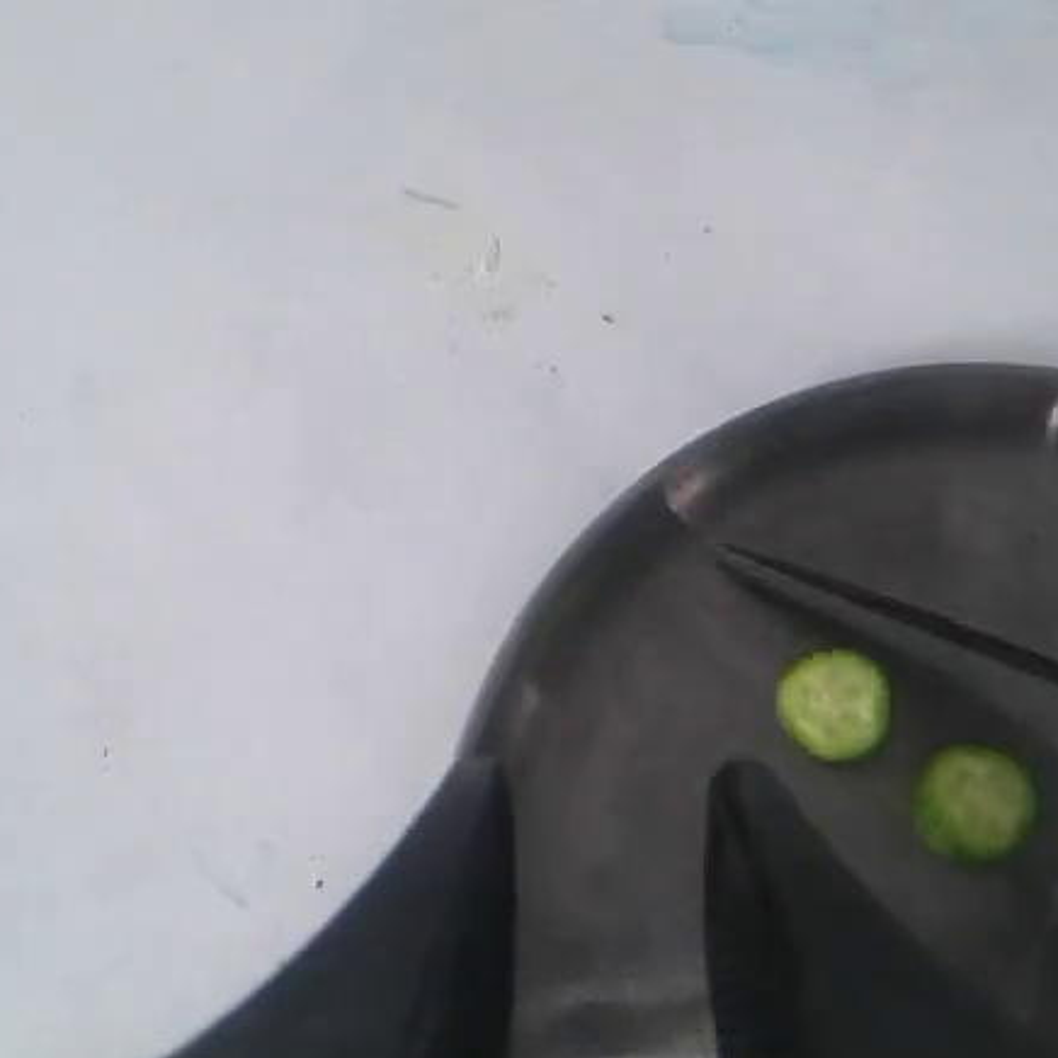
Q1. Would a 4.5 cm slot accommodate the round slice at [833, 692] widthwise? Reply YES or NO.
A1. YES.

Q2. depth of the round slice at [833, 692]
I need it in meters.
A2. 0.261 m, roughly.

